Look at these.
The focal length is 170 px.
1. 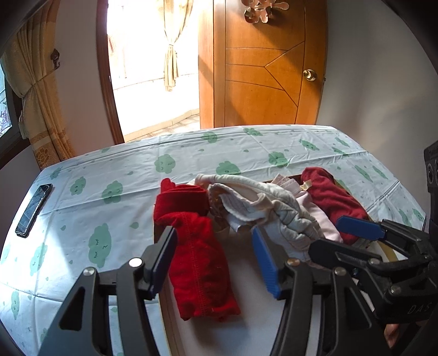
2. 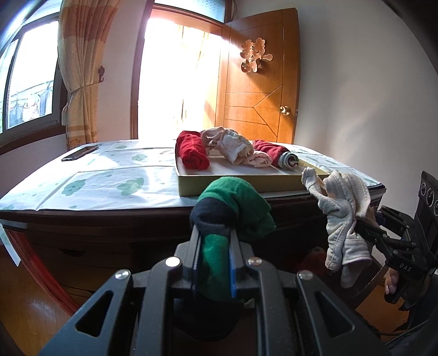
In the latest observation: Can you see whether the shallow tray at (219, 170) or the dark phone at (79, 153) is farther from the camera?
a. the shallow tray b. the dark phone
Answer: b
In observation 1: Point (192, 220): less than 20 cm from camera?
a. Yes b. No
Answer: a
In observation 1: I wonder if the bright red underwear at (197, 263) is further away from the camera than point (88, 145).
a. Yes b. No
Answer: b
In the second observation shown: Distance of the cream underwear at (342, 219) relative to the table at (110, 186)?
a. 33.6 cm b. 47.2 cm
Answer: a
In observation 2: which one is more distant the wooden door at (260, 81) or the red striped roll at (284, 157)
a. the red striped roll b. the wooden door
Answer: b
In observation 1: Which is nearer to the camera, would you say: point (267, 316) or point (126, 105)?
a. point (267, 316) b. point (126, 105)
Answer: a
